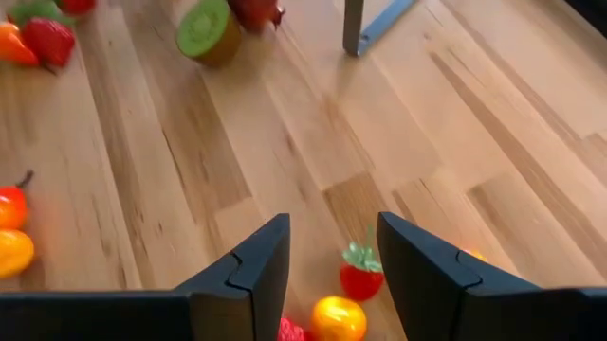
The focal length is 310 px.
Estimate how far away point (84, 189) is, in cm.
21.8
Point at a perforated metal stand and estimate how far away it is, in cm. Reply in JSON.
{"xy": [358, 39], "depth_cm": 23.7}
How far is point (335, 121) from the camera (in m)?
0.23
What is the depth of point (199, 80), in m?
0.25
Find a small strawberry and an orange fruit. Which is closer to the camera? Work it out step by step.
Small strawberry: pixel (49, 39), depth ≈ 24.6 cm
Orange fruit: pixel (15, 242), depth ≈ 19.0 cm
Depths: 19.0 < 24.6
Closer: orange fruit
